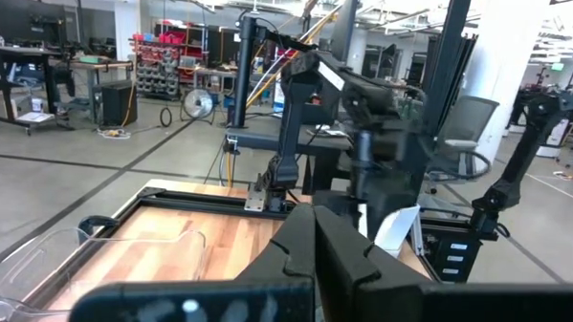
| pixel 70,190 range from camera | 6.3 ft |
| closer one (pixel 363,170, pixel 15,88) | Pixel 363,170 |
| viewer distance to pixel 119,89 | 9.5 ft |
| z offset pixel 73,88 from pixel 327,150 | 6.4 ft |
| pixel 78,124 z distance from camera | 9.7 ft |
